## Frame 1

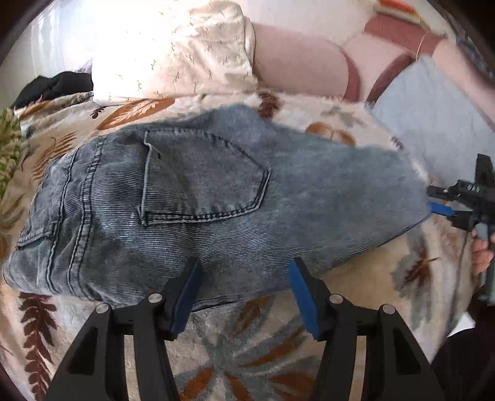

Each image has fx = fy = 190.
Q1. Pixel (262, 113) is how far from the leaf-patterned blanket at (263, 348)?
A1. 341 mm.

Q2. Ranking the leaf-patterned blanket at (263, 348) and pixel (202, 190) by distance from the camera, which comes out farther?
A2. Pixel (202, 190).

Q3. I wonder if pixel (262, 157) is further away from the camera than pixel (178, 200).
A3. Yep.

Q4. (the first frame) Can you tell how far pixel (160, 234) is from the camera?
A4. 117 mm.

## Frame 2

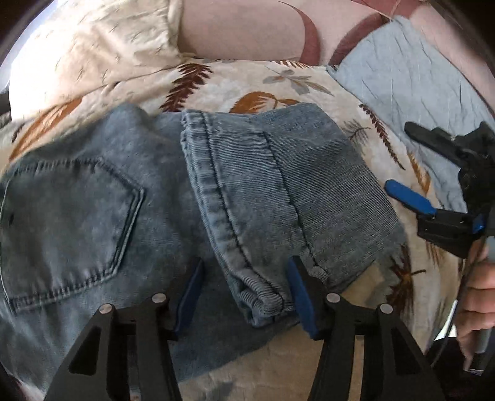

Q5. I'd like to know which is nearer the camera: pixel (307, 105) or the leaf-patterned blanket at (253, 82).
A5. Pixel (307, 105).

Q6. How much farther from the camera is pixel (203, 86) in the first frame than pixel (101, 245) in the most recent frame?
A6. 233 mm.

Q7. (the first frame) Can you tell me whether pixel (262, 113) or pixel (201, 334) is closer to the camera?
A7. Pixel (201, 334).

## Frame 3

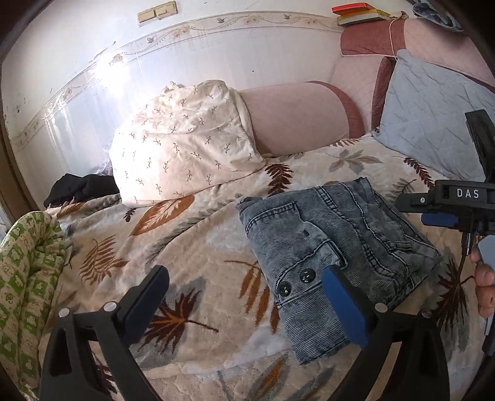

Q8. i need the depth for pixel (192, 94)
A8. 428 mm.

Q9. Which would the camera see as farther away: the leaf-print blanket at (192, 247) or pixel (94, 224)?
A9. Pixel (94, 224).

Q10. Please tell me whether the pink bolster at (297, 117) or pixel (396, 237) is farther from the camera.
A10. The pink bolster at (297, 117).

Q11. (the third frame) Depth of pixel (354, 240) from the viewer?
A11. 164 mm.

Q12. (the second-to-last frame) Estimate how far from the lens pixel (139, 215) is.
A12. 107 mm.

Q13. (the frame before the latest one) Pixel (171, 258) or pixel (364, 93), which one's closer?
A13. Pixel (171, 258).

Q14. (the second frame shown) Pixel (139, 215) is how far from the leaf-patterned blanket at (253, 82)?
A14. 275 mm.

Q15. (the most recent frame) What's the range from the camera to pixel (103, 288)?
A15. 229 mm.

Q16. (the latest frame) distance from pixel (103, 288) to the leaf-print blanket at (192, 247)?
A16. 175 mm.

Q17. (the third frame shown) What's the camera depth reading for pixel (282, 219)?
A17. 221 mm.

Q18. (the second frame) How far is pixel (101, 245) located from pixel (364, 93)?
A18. 579 mm.

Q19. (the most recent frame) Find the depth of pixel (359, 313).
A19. 61 mm.

